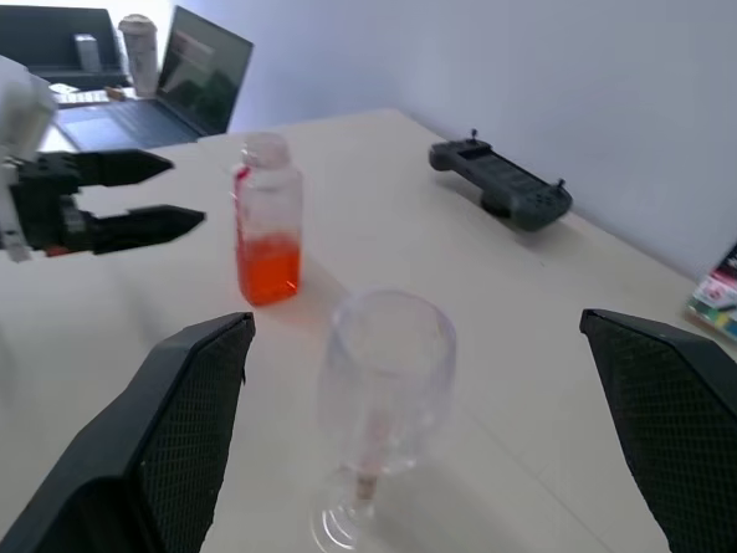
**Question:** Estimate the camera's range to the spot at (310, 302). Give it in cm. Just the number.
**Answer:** 48.5

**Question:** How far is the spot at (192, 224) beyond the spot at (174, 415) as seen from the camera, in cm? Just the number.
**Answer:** 30.1

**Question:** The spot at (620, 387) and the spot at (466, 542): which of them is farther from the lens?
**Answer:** spot at (466, 542)

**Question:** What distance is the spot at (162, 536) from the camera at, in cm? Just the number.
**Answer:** 6.1

